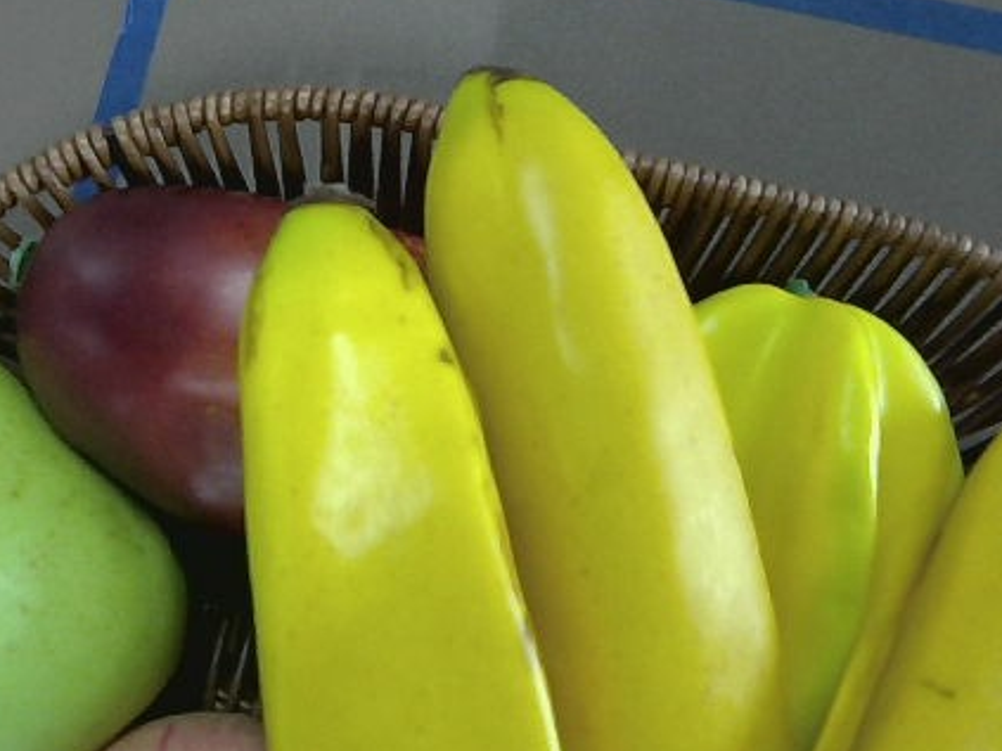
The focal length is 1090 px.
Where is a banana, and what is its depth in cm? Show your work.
Pixel: (408, 709)
Endpoints: (249, 545), (500, 512)
Span in the image = √((500 − 249)² + (545 − 512)²) = 253 px
Physical span ≈ 3.6 cm
Depth = focal length × physical span / span in the image = 1090 × 3.6 / 253 = 15.5 cm
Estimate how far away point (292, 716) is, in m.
0.15
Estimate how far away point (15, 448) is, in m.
0.20
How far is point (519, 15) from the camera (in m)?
0.27
